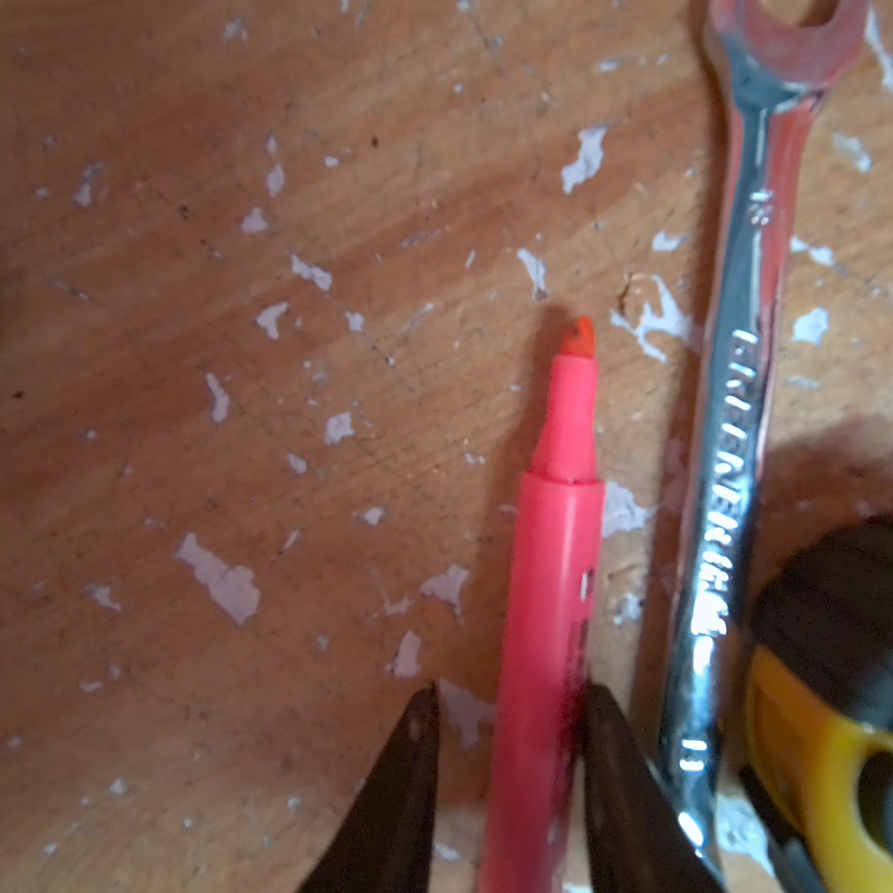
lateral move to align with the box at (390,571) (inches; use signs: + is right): not in the image
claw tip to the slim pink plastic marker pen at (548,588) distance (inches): 1.2
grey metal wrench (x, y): (726,431)
